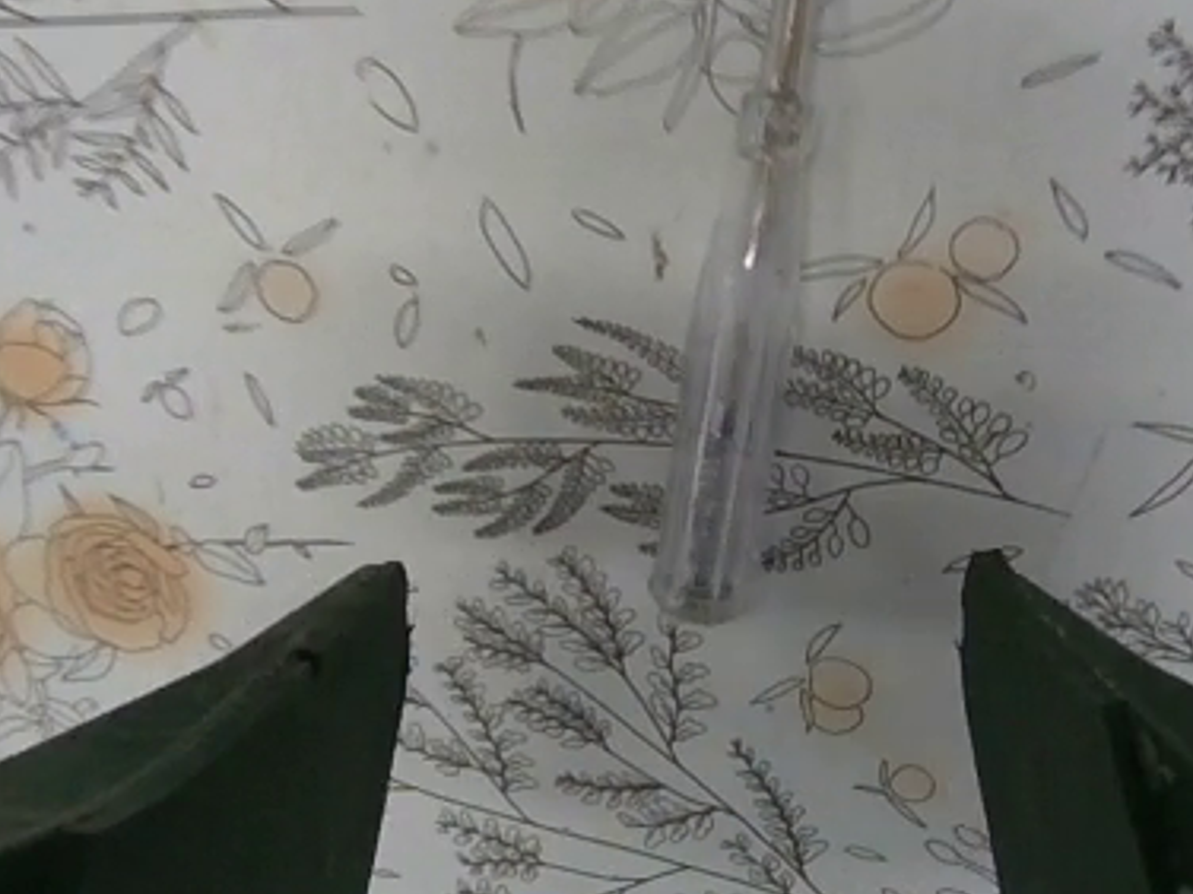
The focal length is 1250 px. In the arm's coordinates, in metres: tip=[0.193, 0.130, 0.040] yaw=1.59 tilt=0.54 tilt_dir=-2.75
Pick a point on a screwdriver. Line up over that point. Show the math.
Screwdriver: at (737, 350)
Going straight down, the gripper lands at: (736, 493)
Gap right in the image ≈ -0.001 m
Gap up in the image ≈ 0.021 m
Image right, in the arm's axes = (cos(yaw), sin(yaw)) = (cos(1.59), sin(1.59)) = (-0.019, 1.000)
Image up, in the arm's axes = (-sin(yaw), cos(yaw)) = (-1.000, -0.019)
Move = gap right * image right + gap up * image up = -0.001 * (-0.019, 1.000) + 0.021 * (-1.000, -0.019) = (-0.021, -0.001) m
New position = tip + move = (0.193, 0.130) + (-0.021, -0.001) = (0.172, 0.129) m
Length of the move = sqrt((-0.021)^2 + (-0.001)^2) = 0.021 m
Lined up to begin with (within 0.02 m)? 0.021 >= 0.02, so no
